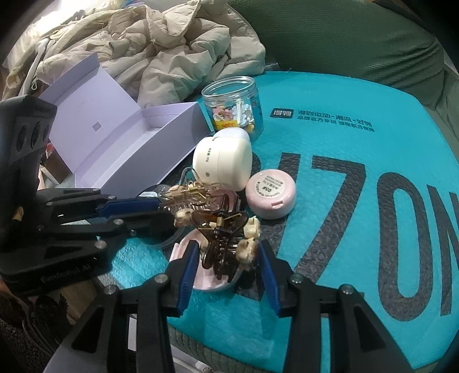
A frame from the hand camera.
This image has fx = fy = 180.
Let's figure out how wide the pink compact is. 4.6 cm
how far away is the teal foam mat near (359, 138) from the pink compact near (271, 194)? 17.5 cm
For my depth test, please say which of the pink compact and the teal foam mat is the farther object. the teal foam mat
